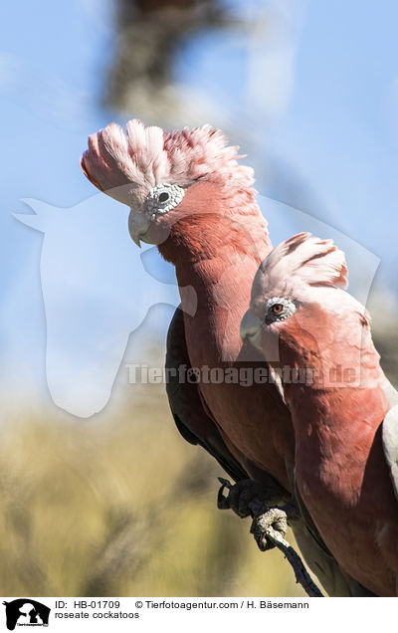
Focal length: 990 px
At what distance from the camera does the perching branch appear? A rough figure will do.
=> 49 cm.
